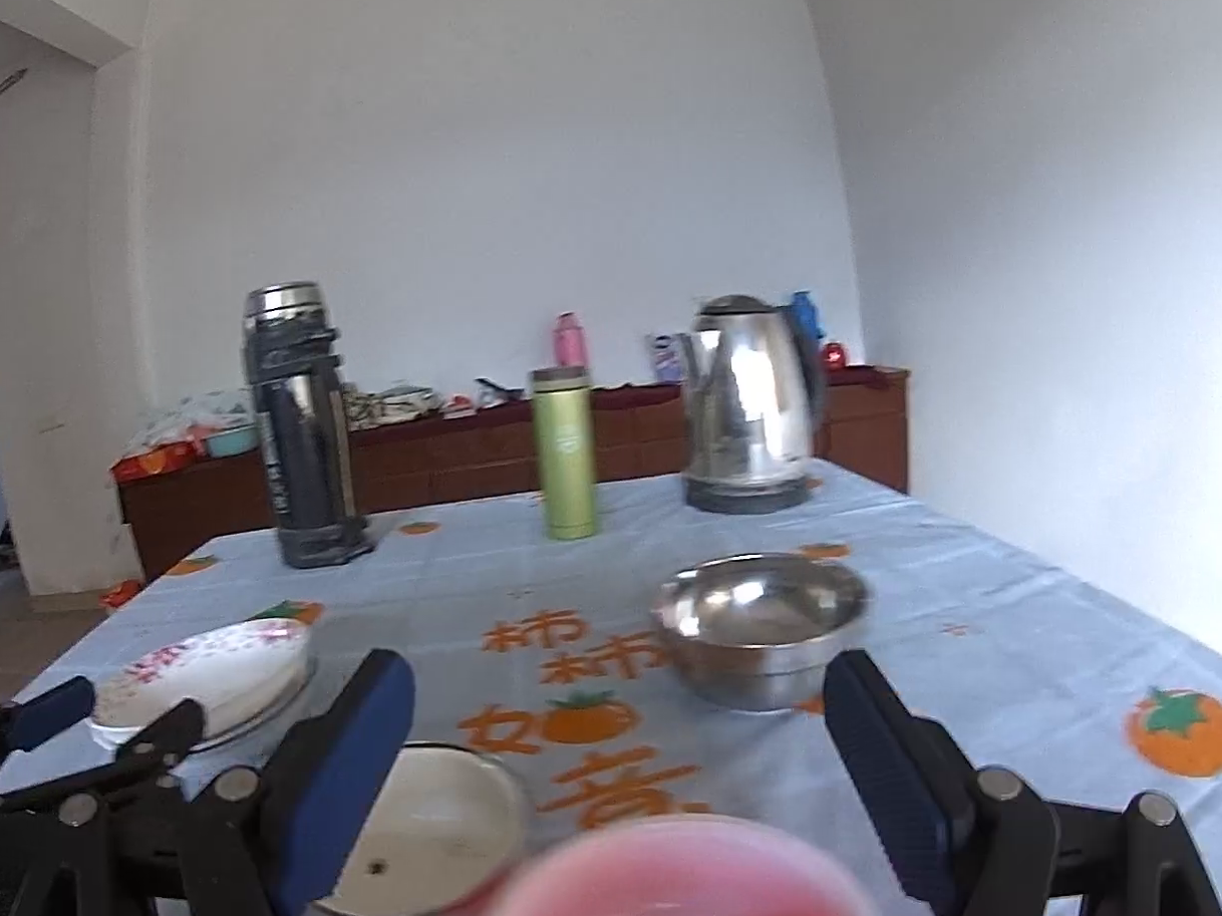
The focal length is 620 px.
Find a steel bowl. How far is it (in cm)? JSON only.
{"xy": [723, 625], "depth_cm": 36.7}
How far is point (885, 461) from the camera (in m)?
2.499
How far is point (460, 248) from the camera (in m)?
2.519
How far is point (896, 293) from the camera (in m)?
2.367
